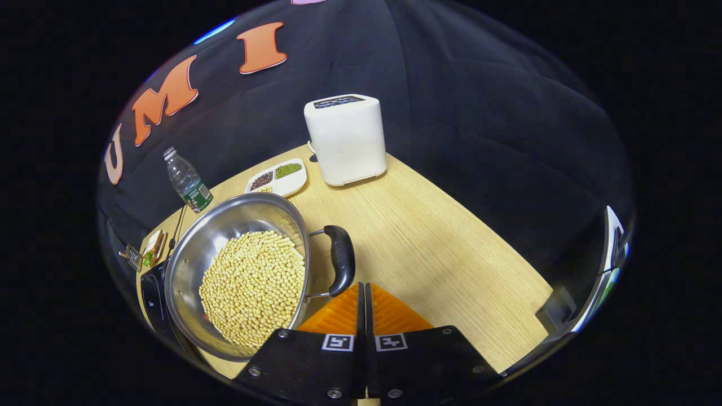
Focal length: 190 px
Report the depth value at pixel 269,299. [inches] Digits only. 6.5
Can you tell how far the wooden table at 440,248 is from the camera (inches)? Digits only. 7.6
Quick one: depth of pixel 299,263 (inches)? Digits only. 8.1
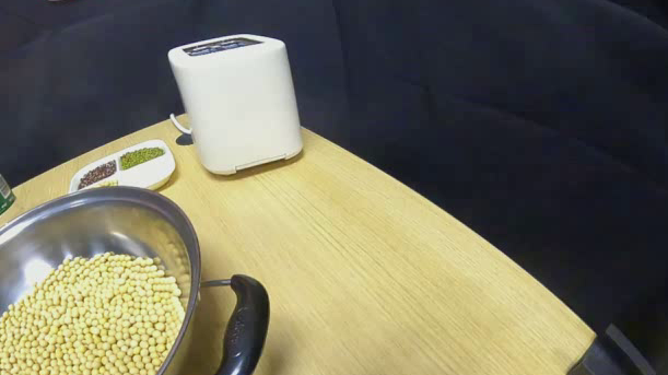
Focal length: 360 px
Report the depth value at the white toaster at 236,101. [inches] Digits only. 13.3
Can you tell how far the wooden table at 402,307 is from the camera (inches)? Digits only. 8.6
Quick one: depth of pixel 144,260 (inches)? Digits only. 9.4
